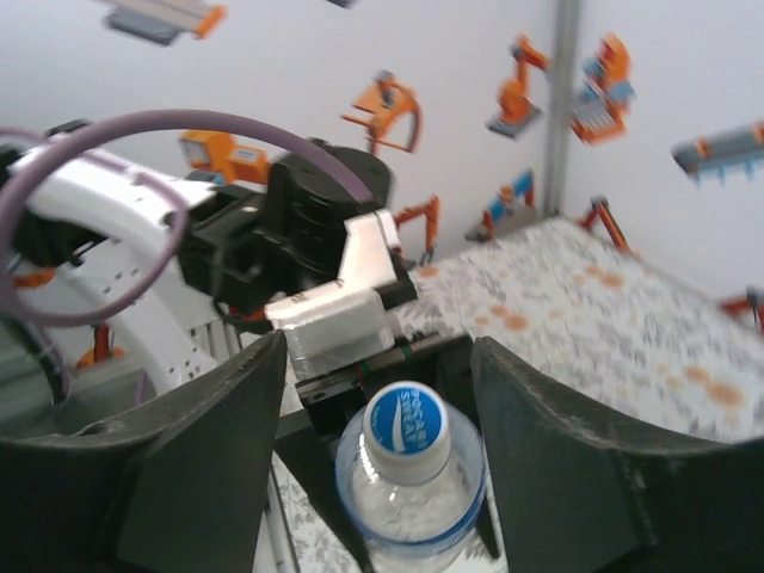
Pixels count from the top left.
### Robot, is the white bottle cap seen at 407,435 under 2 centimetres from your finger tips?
no

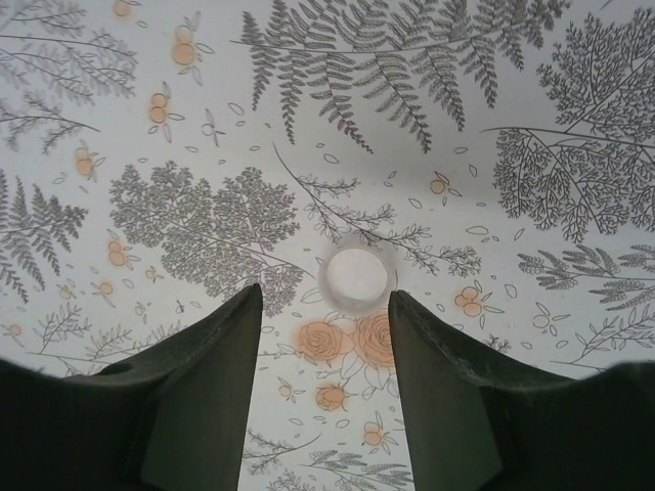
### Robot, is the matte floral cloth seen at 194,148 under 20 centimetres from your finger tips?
yes

